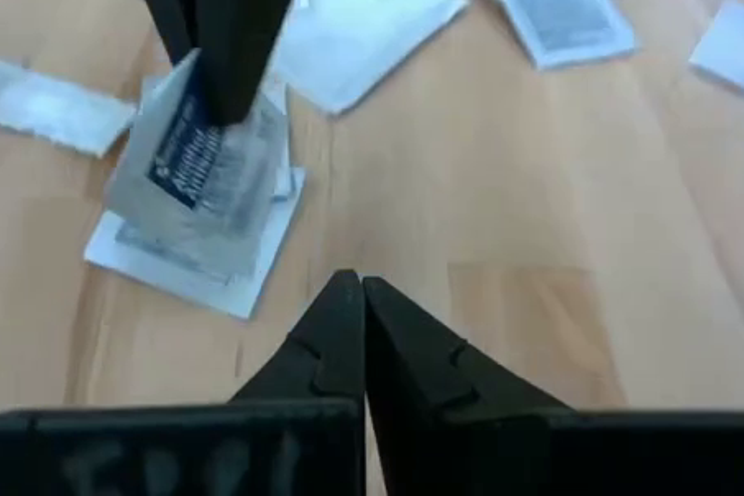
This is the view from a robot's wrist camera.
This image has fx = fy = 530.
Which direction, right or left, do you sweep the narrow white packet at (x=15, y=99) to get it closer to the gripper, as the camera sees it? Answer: right
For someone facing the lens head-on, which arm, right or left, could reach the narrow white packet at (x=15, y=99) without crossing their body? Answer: right
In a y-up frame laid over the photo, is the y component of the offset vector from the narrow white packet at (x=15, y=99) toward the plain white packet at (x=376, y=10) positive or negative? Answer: positive
